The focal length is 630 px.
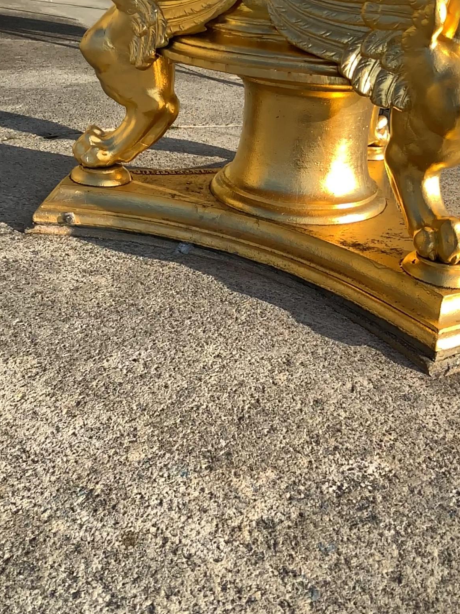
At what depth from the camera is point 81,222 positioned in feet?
3.60

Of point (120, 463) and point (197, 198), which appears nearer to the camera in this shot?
point (120, 463)

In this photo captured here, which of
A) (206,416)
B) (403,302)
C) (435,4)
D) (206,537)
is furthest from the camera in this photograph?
(403,302)

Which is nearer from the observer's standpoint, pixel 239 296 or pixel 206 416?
pixel 206 416

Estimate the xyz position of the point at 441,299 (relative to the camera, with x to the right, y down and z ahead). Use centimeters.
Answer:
(28, -1, 84)

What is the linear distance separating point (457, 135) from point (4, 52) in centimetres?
239

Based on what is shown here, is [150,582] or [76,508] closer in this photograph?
[150,582]

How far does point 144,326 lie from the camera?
0.85 metres

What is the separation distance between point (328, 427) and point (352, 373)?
111mm

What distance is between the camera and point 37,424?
669mm

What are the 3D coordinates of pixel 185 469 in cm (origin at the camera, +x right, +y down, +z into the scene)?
(-4, 16, 63)

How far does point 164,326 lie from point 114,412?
0.19m

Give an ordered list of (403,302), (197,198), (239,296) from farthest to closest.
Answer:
(197,198) > (239,296) > (403,302)

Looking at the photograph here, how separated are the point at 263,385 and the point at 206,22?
52 centimetres

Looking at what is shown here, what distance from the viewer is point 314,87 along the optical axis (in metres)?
0.96

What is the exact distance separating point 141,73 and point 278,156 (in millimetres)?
263

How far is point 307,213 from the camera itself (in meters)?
1.02

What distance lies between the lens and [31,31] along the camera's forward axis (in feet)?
10.2

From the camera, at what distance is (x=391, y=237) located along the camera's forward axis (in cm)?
100

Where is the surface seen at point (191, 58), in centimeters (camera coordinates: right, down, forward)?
(-5, -36, 90)

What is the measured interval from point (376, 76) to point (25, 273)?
0.58m

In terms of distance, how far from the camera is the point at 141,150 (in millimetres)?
1123

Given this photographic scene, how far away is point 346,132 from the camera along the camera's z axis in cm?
102
